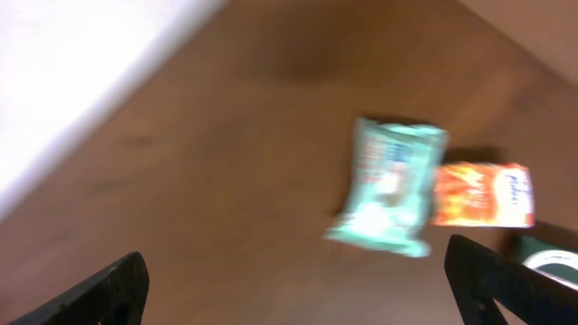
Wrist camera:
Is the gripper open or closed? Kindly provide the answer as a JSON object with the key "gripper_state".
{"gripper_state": "open"}
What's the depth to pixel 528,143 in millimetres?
281
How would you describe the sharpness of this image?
The image is noticeably blurred, with little fine detail discernible.
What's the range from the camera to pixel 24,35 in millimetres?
265
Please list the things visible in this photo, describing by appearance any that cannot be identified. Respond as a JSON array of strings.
["brown surface", "pale green and white packet-like item", "orange and white packet-like item", "dark green and white item, partly in view", "white area in the upper left corner", "two black gripper fingers"]
